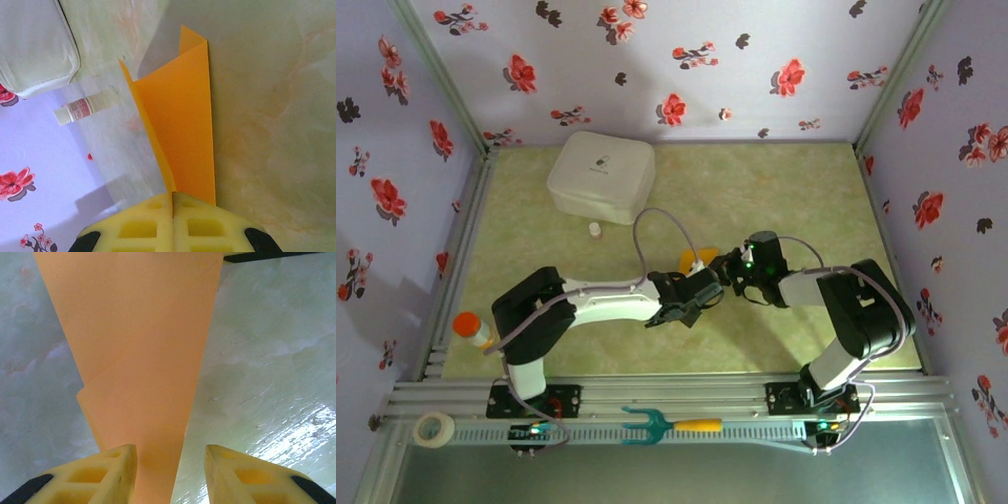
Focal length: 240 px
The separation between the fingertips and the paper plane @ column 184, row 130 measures 37 mm.
